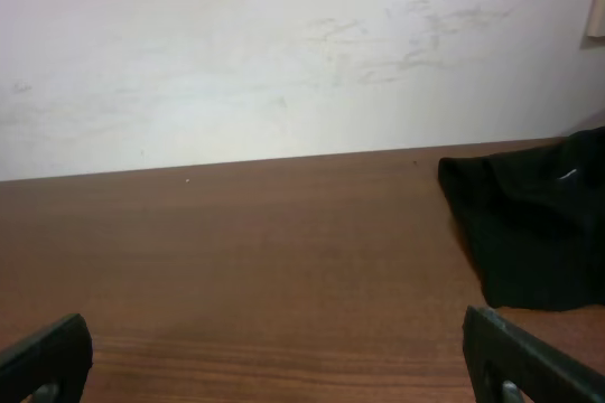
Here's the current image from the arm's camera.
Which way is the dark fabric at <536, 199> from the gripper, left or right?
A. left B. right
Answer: B
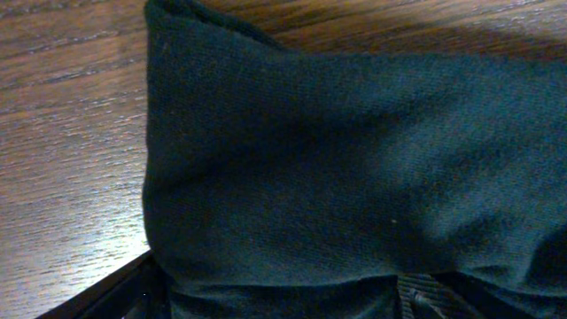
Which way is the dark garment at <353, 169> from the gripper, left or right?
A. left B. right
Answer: B
